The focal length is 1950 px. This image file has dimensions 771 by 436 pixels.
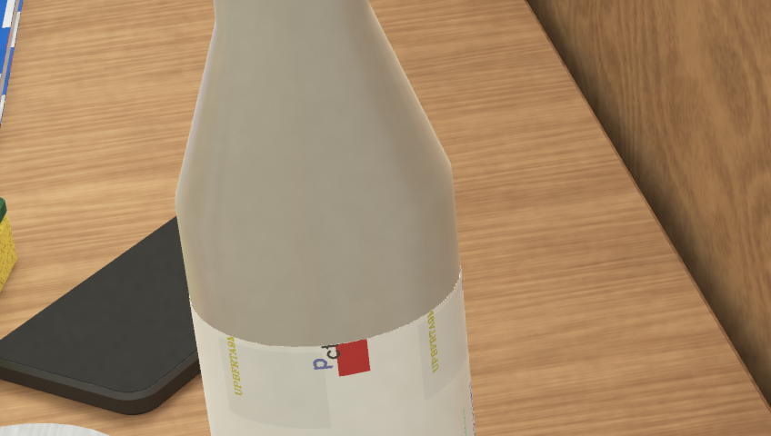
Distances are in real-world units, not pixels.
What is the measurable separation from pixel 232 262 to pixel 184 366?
0.22 meters

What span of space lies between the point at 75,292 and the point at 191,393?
0.239ft

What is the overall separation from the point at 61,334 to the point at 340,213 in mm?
264

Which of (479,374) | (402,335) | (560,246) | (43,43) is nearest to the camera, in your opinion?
(402,335)

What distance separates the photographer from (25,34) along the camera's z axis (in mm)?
910

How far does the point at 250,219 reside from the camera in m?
0.39

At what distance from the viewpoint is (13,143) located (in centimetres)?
79.8

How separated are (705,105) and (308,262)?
27.2 cm

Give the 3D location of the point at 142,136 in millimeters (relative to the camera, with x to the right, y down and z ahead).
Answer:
(-99, -33, 791)

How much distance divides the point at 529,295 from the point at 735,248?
70mm

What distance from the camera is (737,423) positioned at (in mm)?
567

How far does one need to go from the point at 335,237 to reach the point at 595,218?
0.31 m

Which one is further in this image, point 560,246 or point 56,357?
point 560,246

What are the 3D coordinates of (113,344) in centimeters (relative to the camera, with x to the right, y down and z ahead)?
(-8.8, 4.1, 62.6)

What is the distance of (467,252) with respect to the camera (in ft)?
2.22

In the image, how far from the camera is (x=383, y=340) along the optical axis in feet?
1.33

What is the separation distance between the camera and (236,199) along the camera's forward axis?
0.40 m

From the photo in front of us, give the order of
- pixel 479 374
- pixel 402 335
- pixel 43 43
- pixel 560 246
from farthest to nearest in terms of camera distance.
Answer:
pixel 43 43 → pixel 560 246 → pixel 479 374 → pixel 402 335

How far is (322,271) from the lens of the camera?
39.5cm

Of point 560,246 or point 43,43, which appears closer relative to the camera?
point 560,246

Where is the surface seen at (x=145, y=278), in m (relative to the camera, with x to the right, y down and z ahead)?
(-0.082, 0.021, 0.664)

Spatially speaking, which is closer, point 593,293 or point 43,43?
point 593,293

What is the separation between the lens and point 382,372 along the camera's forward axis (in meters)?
0.41
